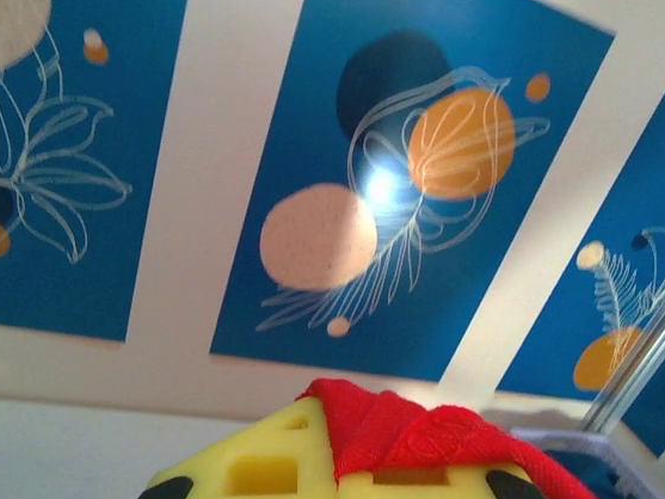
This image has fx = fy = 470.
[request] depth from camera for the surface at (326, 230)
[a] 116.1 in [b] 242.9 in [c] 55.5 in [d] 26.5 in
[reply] [d]
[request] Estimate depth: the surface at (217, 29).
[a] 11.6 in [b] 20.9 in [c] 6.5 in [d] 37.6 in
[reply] [b]
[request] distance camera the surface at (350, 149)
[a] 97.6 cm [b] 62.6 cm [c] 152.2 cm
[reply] [b]
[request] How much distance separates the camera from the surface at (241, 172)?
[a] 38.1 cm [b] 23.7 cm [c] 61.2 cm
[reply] [c]
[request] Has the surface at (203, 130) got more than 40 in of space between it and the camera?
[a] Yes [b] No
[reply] [b]
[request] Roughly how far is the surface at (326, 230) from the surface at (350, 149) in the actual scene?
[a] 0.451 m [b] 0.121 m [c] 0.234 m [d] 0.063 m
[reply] [b]
